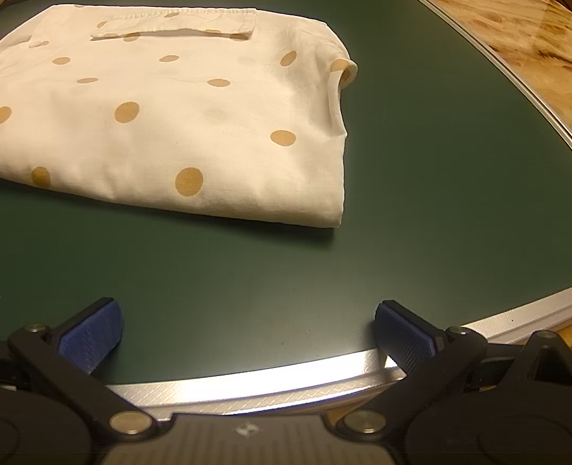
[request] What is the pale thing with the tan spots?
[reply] A piece of polka-dot fabric
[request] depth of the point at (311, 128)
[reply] ~197 mm
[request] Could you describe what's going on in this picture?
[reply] A piece of cream fabric with tan polka dots lies on a smooth dark green surface edged with a silvery strip. A gripper with two blue-padded fingers reaches in from the bottom, and a patch of wood-toned surface shows in the top right corner.
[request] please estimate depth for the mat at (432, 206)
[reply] ~199 mm
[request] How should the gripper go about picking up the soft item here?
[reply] Pinch a loose fold or edge gently and lift slowly so it doesn't slip or bunch up.
